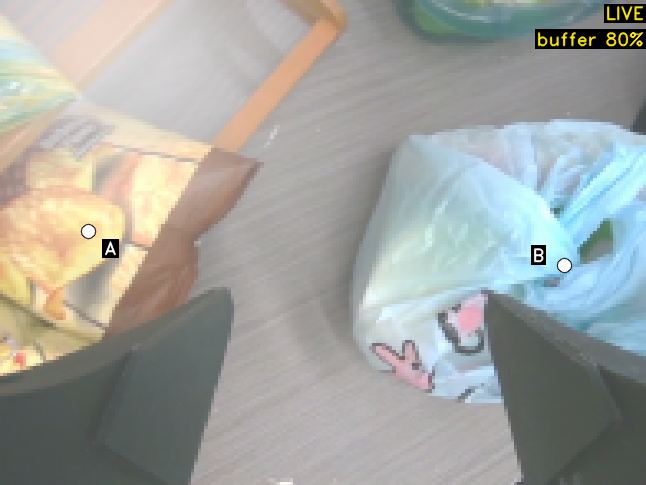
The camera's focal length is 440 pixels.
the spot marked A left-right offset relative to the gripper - Left: 6.6 in.
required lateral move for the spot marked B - Right.
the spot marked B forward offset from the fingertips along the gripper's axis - 3.4 in.
